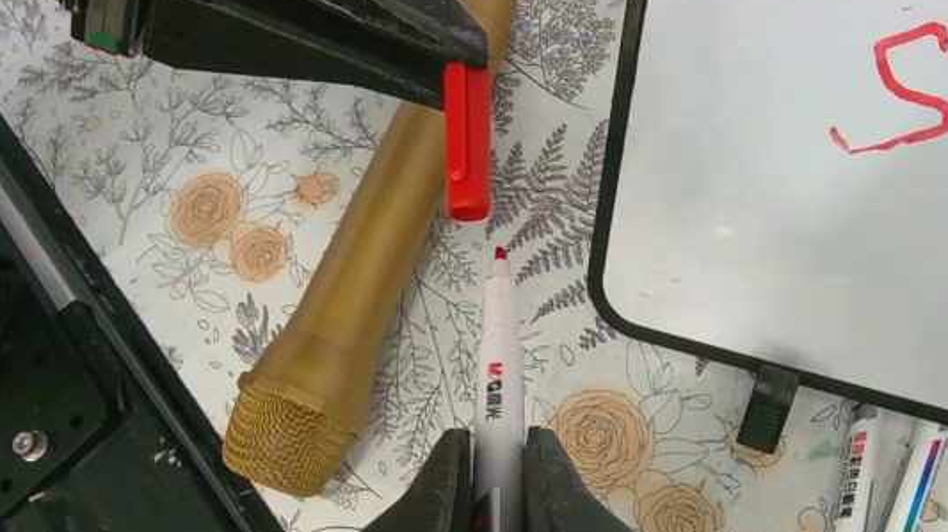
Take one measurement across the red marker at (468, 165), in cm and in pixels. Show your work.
Actual span ≈ 4.0 cm
Edges: (468, 66), (468, 221)
Apparent span = 221 − 66 = 155 px
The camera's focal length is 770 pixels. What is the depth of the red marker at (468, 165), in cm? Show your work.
Depth = focal length × actual span / apparent span = 770 × 4.0 / 155 = 19.9 cm
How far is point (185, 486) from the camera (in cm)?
31.7
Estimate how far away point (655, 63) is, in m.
0.228
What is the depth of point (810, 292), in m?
0.244
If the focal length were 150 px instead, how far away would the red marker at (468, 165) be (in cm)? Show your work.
Depth = focal length × actual span / apparent span = 150 × 4.0 / 155 = 3.9 cm
